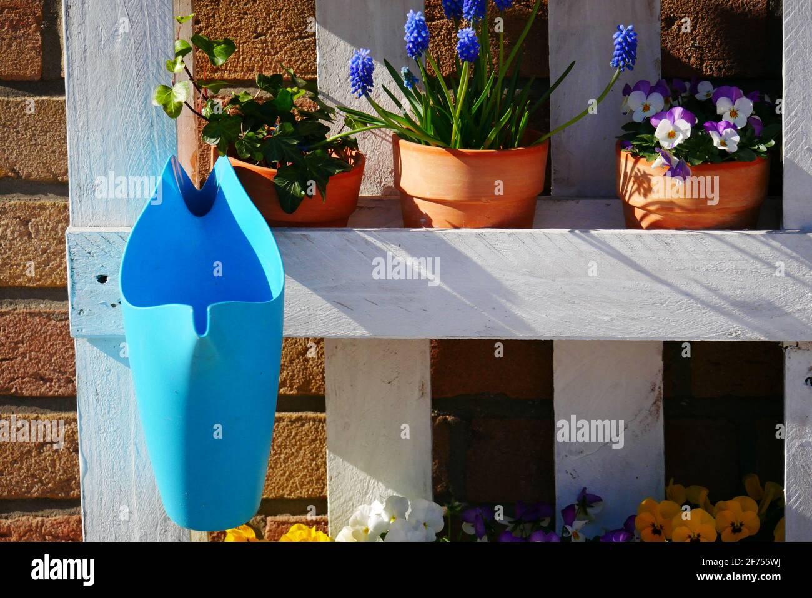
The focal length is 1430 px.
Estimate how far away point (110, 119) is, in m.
0.957
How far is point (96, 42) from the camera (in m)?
0.951
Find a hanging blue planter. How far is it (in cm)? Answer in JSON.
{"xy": [205, 342], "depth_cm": 84.7}
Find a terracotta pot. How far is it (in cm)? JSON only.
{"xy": [468, 185], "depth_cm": 96.2}
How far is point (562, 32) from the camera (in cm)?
106.5
